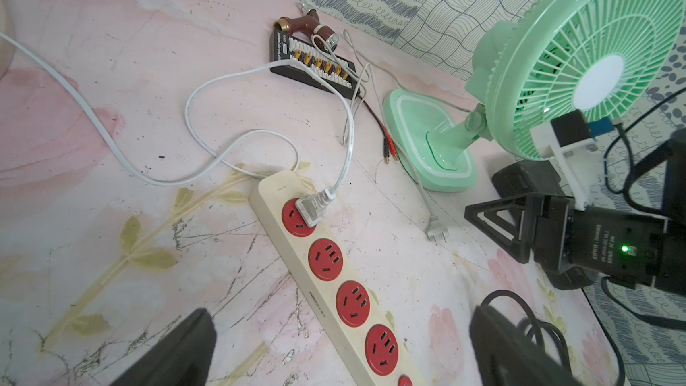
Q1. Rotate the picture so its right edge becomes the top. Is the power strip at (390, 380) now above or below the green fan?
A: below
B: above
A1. A

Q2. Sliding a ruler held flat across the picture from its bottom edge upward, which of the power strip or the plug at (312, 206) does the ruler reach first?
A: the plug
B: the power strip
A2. B

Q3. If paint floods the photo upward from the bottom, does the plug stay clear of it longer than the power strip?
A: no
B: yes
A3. B

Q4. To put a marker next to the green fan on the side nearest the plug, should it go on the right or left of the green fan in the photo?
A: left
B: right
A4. A

